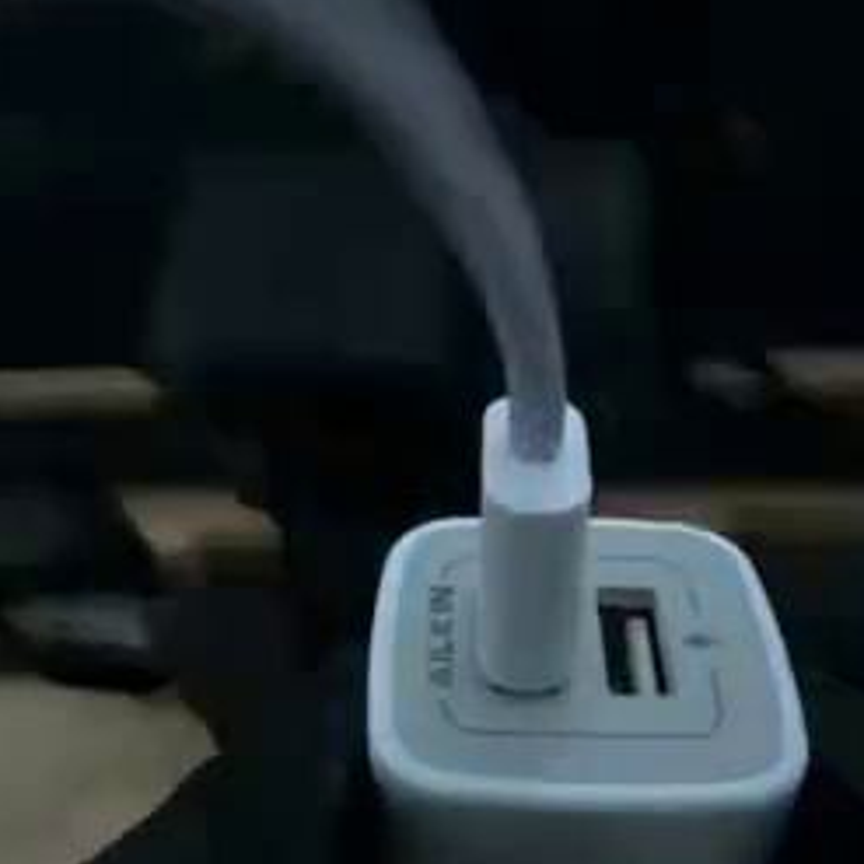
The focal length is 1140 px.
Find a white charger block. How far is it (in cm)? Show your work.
Pixel: (589, 802)
Opposite edges: (386, 802), (792, 802)
Size in pixels = 792 − 386 = 406 px
True size ≈ 2.8 cm
Distance from the camera = focal length × true size / size in pixels = 1140 × 2.8 / 406 = 7.9 cm
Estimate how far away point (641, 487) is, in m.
0.480
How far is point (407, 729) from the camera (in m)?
0.082
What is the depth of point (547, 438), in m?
0.081
